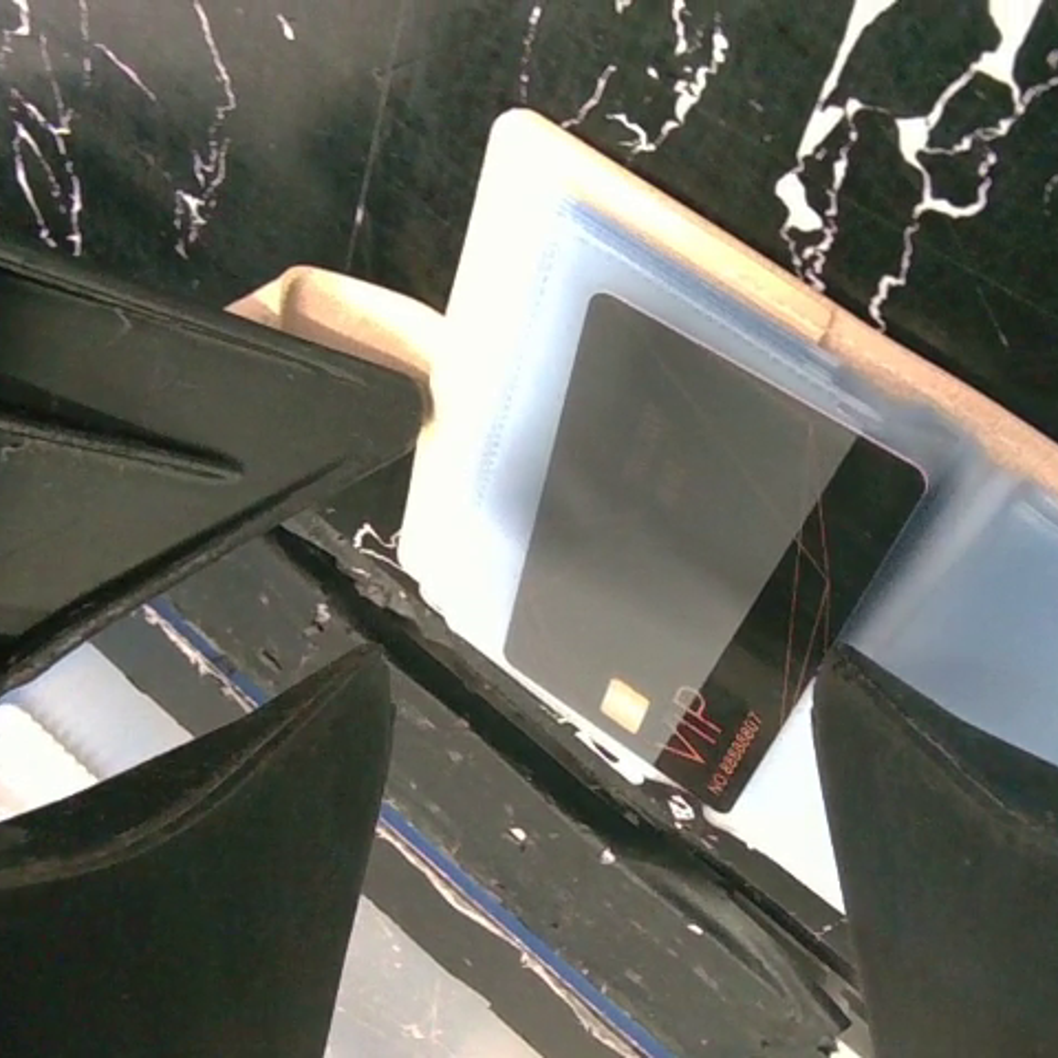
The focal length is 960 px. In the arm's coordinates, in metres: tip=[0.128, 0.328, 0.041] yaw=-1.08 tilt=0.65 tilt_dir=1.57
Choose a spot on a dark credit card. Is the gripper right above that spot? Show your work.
Dark credit card: at (724, 508)
Where the gripper would land: (662, 598)
Error right in the picture ≈ 0.010 m
Error up in the picture ≈ 0.021 m
Picture right, in the arm's axes = (cos(yaw), sin(yaw)) = (cos(-1.08), sin(-1.08)) = (0.471, -0.882)
Picture up, in the arm's axes = (-sin(yaw), cos(yaw)) = (0.882, 0.471)
Move = error right · picture right + error up · picture up = 0.010 · (0.471, -0.882) + 0.021 · (0.882, 0.471) = (0.023, 0.001) m
Goal = tip + move = (0.128, 0.328) + (0.023, 0.001) = (0.151, 0.329) m
Length of the move = √(0.023² + 0.001²) = 0.023 m
Lined up (within 0.02 m)? 0.023 ≥ 0.02, so no
